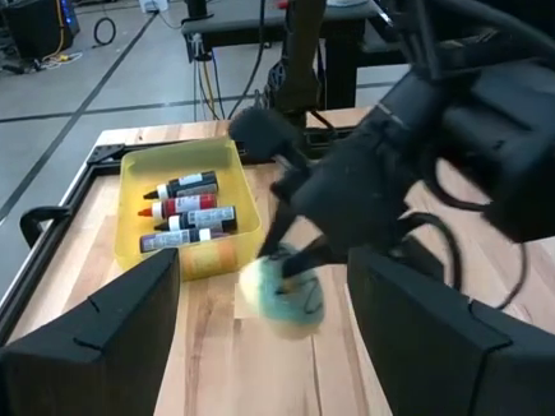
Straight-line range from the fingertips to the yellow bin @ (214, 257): 0.408 m.
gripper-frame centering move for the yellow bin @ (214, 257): Left: 0.028 m, down: 0.197 m.
